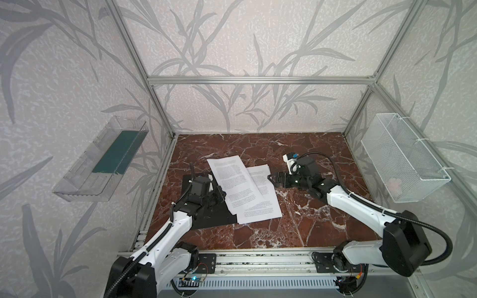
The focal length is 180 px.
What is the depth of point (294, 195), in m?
0.960
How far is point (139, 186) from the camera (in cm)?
93.0
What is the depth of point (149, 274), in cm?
39.5
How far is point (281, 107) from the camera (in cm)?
113.5
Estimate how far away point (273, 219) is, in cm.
87.4
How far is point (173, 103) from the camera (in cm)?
109.1
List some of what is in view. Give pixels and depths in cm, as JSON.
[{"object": "green circuit board", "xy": [196, 279], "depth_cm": 71.8}, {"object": "aluminium cage frame", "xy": [143, 247], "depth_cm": 45.5}]
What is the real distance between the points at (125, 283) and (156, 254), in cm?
8.9
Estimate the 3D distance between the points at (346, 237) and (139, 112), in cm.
116.8
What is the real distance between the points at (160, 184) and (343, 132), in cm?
121.7
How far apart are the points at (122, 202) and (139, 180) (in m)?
0.142
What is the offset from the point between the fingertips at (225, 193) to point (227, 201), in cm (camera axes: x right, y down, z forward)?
1.0, 3.2, -1.8
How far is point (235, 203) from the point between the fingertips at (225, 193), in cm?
6.9
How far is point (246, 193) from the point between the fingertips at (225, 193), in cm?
11.8
